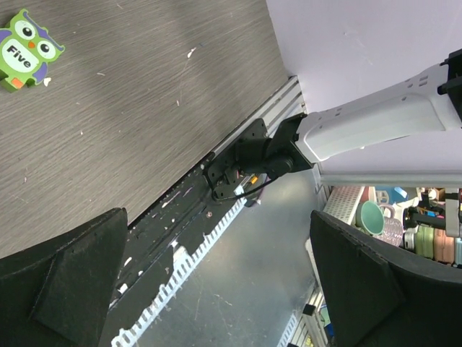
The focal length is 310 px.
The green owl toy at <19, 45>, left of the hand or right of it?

left

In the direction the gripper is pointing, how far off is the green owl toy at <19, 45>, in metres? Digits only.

0.198

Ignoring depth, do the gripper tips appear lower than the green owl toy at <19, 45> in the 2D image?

yes

